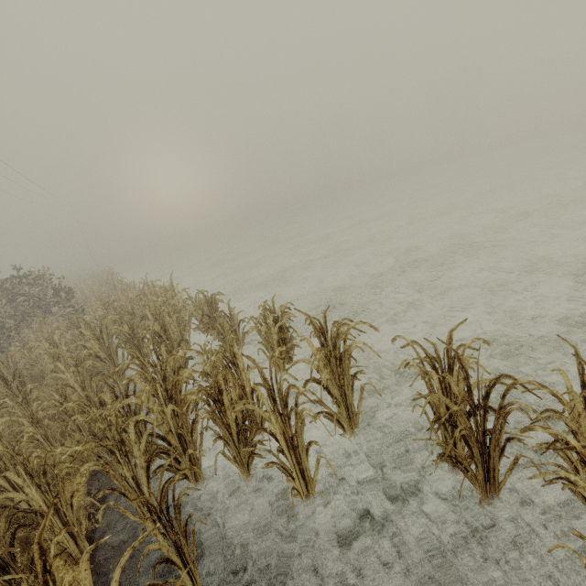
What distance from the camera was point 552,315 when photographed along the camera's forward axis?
206 inches

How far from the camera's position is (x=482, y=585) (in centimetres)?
233

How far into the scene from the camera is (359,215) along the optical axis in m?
24.4

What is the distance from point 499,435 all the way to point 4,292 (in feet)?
57.3

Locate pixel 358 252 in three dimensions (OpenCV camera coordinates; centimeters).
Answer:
(298, -186, 1335)

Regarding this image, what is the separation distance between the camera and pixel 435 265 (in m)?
9.05

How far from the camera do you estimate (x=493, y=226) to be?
11062 mm

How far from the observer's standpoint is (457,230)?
1199 cm

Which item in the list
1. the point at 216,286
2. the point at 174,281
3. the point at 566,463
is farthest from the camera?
the point at 174,281

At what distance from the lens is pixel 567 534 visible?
2.47m

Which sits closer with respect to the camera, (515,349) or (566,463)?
(566,463)

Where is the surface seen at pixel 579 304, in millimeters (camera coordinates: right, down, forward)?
(5184, 207, 5309)

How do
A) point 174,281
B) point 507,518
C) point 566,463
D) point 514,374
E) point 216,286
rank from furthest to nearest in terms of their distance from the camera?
point 174,281 → point 216,286 → point 514,374 → point 566,463 → point 507,518

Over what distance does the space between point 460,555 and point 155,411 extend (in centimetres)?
327

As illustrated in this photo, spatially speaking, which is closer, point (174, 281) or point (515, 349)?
point (515, 349)

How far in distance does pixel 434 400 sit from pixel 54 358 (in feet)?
27.9

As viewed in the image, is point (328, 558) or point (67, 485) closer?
point (328, 558)

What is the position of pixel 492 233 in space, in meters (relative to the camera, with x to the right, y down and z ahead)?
(7.07, -2.13, 10.40)

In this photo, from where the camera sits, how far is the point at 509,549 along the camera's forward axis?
2488 mm

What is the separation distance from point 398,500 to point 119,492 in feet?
9.74
